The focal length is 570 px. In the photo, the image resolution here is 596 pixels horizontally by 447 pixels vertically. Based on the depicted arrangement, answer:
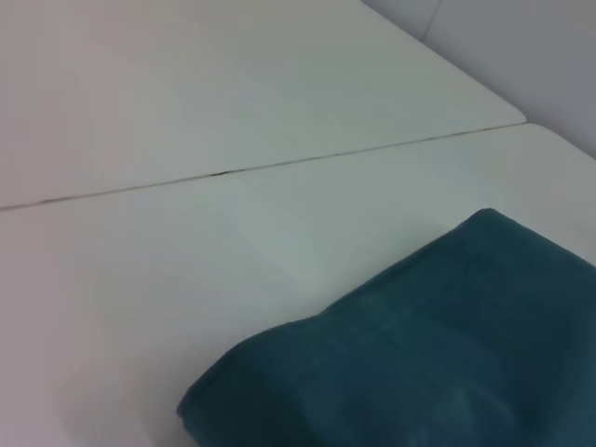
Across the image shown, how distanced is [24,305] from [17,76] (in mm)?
202

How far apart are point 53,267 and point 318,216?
0.553 feet

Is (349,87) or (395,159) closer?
(395,159)

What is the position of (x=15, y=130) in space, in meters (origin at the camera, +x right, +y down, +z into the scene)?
(-0.162, -0.057, 0.336)

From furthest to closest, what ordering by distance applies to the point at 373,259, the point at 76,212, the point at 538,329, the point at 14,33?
the point at 14,33, the point at 373,259, the point at 76,212, the point at 538,329

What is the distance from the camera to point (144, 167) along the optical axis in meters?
0.351

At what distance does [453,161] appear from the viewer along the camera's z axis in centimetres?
51.5

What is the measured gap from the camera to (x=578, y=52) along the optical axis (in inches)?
25.34

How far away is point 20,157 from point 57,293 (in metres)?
0.104

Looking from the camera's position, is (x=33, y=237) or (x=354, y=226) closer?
(x=33, y=237)

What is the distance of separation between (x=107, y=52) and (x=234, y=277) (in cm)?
24.9

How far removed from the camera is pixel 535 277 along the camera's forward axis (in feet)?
0.916

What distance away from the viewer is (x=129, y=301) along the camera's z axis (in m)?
0.266

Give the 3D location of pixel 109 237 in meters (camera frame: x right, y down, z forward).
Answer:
(-0.094, 0.005, 0.294)

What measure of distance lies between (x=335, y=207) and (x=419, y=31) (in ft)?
1.606

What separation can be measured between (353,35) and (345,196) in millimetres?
367

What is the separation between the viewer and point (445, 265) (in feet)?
0.945

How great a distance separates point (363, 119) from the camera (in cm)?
51.9

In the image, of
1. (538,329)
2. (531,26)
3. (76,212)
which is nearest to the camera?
(538,329)

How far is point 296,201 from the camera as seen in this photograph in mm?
377

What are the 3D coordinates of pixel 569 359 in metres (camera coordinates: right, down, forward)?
(0.117, 0.056, 0.242)

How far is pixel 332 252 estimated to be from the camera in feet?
1.139

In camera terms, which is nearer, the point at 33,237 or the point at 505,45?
the point at 33,237
